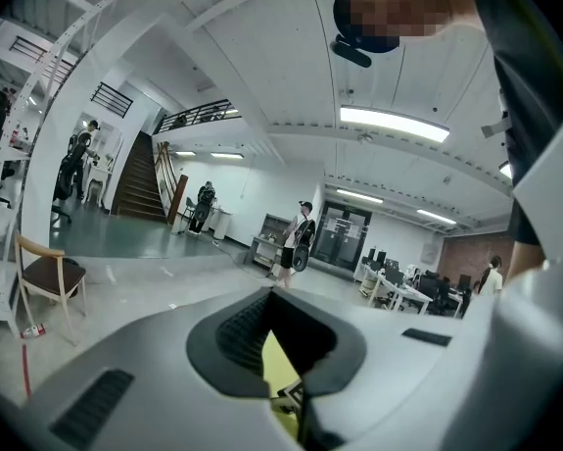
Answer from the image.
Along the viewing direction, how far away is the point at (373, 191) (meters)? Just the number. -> 3.572
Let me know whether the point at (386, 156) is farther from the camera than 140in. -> no
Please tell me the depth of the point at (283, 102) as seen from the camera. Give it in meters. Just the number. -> 1.749
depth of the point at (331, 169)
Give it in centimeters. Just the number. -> 347.9
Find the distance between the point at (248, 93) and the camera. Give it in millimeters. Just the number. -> 1638
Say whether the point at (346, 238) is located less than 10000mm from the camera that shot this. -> yes
